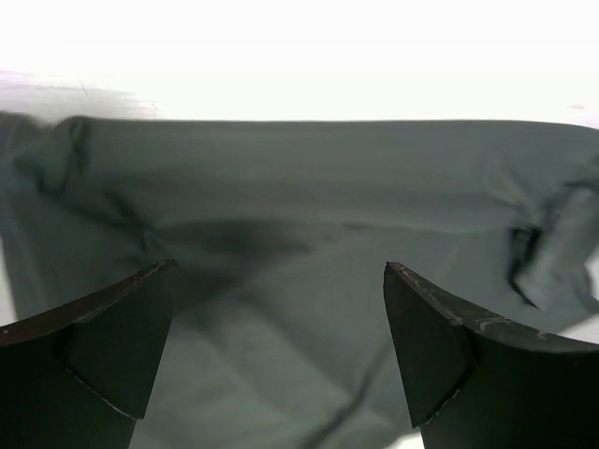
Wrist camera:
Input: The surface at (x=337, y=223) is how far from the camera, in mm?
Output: 248
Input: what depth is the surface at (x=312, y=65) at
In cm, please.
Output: 20.2
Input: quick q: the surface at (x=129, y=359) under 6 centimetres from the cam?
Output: no
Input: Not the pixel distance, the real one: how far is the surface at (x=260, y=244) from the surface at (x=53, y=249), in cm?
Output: 10.8
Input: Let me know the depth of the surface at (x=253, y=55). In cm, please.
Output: 18.7
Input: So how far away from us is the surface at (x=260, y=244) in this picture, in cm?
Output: 22.7
